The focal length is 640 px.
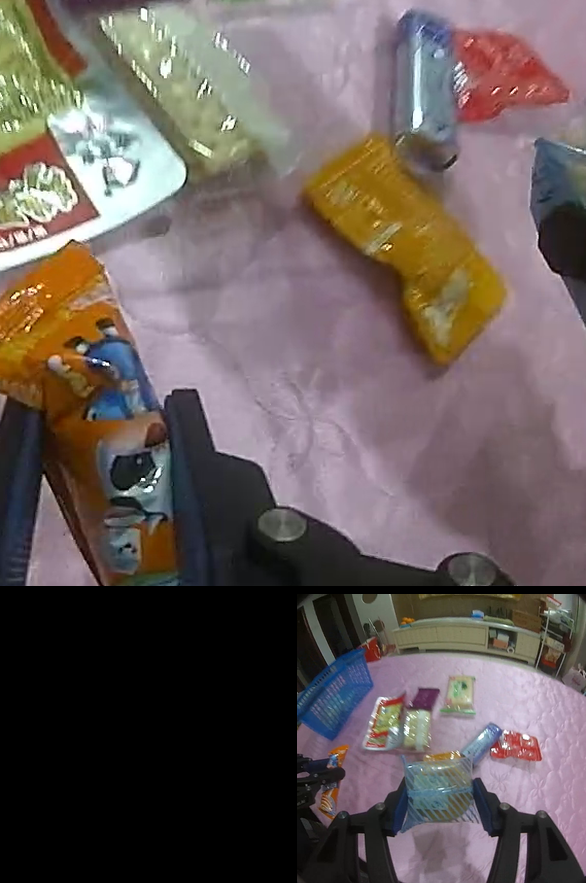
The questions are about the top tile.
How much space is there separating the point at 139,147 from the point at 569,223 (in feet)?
0.48

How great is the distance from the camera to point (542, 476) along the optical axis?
248 mm

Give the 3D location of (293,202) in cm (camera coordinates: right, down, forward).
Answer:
(0.1, -3.4, 24.1)

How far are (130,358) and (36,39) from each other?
167 millimetres

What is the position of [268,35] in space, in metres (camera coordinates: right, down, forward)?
(-0.007, -0.115, 0.269)

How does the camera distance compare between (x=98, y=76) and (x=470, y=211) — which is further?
(x=470, y=211)

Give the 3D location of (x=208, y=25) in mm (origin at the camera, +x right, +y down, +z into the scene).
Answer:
(-31, -109, 242)

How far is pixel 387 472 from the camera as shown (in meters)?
0.22

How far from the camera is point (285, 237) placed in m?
0.23

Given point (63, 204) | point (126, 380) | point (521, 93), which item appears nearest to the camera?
point (126, 380)

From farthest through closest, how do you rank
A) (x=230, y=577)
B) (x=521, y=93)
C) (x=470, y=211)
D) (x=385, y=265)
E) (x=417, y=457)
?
(x=521, y=93)
(x=470, y=211)
(x=385, y=265)
(x=417, y=457)
(x=230, y=577)

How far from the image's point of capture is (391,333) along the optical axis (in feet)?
0.78

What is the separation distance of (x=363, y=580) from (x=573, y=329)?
24.4 centimetres

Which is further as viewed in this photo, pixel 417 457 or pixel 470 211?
pixel 470 211

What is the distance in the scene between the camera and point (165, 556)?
0.343ft

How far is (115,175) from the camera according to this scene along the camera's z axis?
8.24 inches

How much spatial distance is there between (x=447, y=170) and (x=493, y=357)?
8.5 centimetres

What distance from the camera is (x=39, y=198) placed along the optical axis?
0.20 meters

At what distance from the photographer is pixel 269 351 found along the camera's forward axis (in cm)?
21.6

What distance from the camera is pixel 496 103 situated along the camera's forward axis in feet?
1.00

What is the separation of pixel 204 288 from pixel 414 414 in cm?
9.2

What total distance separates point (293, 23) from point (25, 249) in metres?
0.17

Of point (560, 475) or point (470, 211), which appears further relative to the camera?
point (470, 211)
